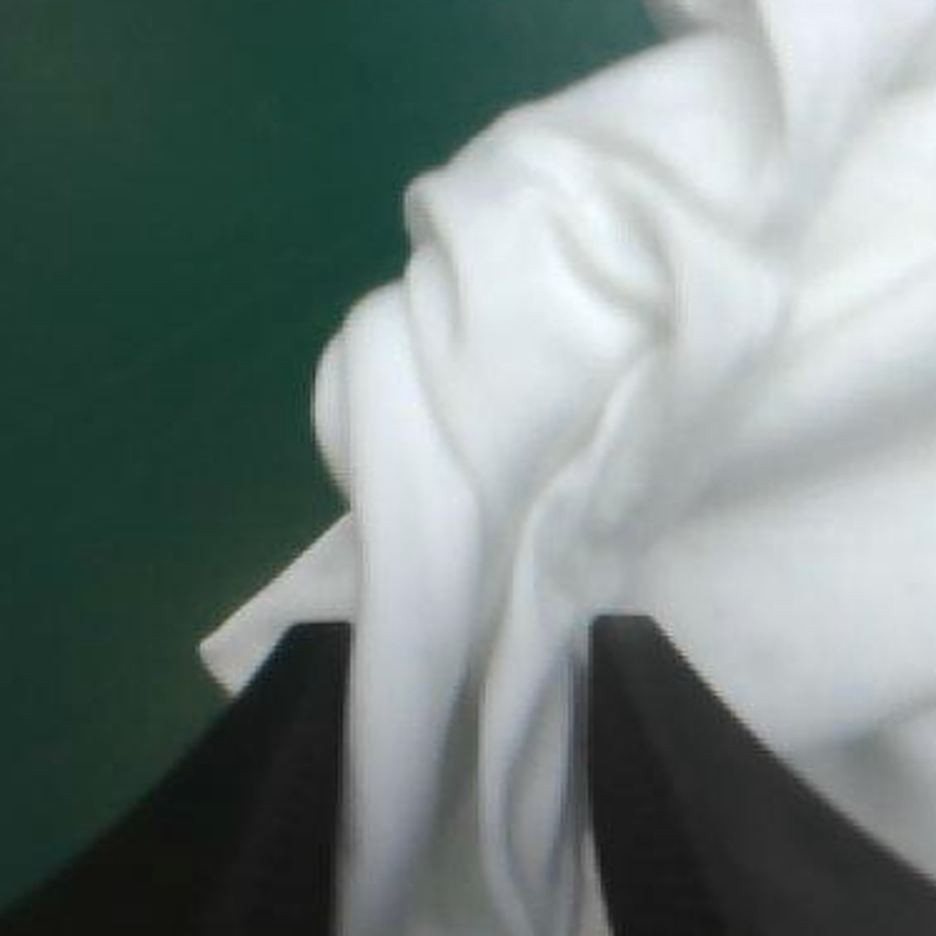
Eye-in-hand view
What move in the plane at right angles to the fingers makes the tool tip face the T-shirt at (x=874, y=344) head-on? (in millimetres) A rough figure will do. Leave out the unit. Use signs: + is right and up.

42, 29

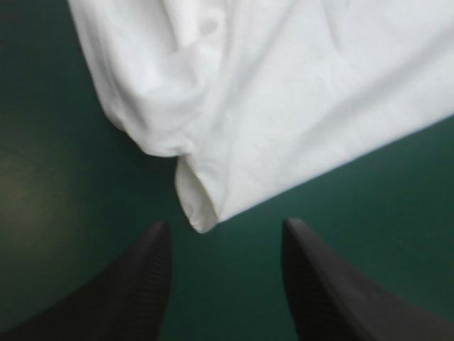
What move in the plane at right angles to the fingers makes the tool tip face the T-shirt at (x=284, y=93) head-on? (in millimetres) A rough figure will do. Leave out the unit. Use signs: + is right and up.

38, 28

